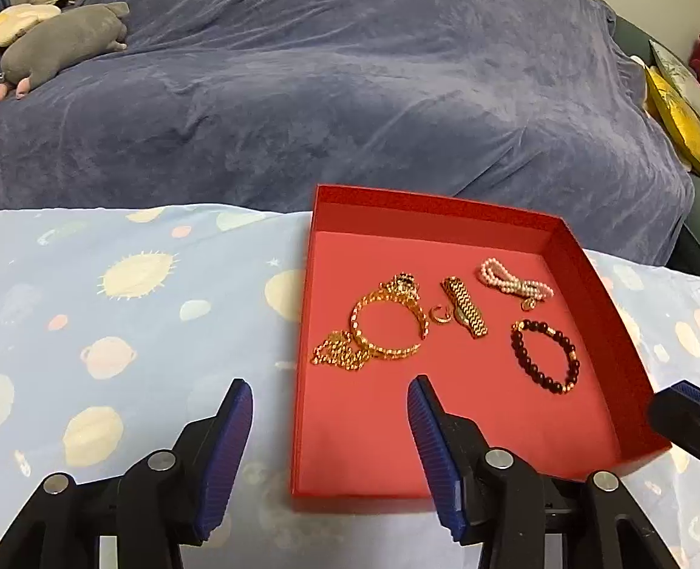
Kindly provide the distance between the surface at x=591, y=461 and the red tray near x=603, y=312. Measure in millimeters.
118 millimeters.

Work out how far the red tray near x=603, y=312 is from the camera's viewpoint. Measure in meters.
0.255 meters.

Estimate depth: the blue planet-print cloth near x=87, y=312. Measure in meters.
0.236 meters.

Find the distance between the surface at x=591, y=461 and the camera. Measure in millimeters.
205 millimeters.

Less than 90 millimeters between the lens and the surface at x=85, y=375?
Nope.

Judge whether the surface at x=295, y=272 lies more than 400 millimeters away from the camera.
Nope.

